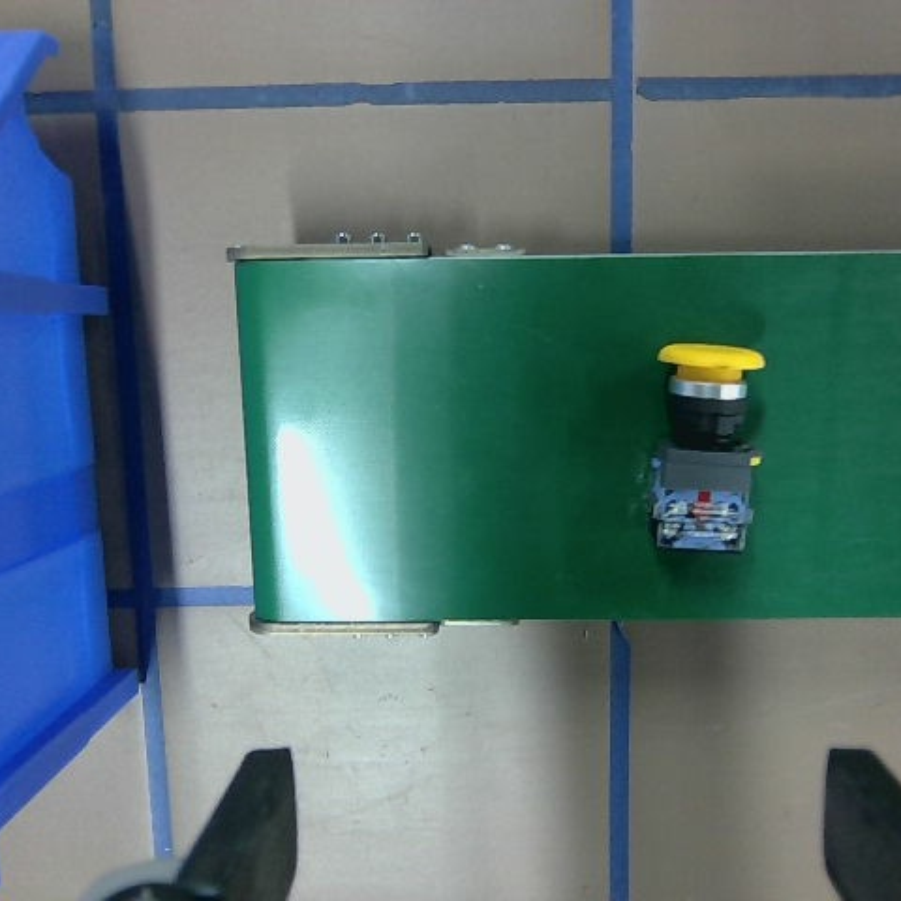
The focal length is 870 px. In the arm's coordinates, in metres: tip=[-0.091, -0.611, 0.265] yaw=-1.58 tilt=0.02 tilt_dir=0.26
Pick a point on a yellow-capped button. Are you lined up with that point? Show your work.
Yellow-capped button: at (717, 365)
Spot straight below the gripper: (537, 547)
Offset right in the image ≈ 0.071 m
Offset up in the image ≈ 0.074 m
Image right, in the arm's axes = (cos(yaw), sin(yaw)) = (cos(-1.58), sin(-1.58)) = (-0.009, -1.000)
Image up, in the arm's axes = (-sin(yaw), cos(yaw)) = (1.000, -0.009)
Move = offset right × image right + offset up × image up = 0.071 × (-0.009, -1.000) + 0.074 × (1.000, -0.009) = (0.073, -0.072) m
New position = tip + move = (-0.091, -0.611) + (0.073, -0.072) = (-0.018, -0.683) m
Length of the move = √(0.073² + (-0.072)²) = 0.103 m
Lined up (within 0.02 m)? 0.103 ≥ 0.02, so no
